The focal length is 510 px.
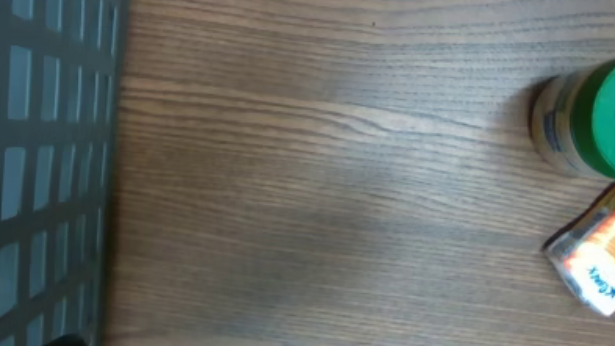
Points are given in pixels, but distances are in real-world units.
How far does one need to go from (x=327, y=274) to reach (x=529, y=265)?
137 millimetres

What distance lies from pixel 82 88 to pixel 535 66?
267mm

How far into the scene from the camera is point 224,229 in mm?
339

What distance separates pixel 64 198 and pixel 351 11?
0.645 feet

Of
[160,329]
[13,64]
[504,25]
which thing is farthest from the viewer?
[160,329]

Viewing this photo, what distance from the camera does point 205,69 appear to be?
33.3 cm

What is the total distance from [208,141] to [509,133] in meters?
0.196

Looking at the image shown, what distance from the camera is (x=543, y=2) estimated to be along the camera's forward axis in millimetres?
317

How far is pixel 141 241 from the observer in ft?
1.125

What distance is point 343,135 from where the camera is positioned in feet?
1.085

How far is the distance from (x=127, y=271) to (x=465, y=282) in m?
0.224

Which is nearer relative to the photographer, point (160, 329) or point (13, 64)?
point (13, 64)

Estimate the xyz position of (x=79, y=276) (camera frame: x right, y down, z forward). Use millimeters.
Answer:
(-121, 55, 283)

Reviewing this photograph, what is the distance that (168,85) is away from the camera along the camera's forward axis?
33.5 cm

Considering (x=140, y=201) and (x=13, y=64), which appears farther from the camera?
(x=140, y=201)

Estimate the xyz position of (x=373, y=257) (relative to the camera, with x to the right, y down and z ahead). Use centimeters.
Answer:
(4.4, 5.6, 33.4)

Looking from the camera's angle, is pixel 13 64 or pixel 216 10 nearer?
pixel 13 64

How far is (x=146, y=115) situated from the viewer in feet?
1.107

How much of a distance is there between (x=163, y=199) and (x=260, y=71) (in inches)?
4.09

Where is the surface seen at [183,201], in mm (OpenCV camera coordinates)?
(-79, 18, 340)

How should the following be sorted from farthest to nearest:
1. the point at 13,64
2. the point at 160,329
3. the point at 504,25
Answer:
the point at 160,329
the point at 504,25
the point at 13,64

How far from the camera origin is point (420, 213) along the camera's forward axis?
33.1cm

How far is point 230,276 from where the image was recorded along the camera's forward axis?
0.341m
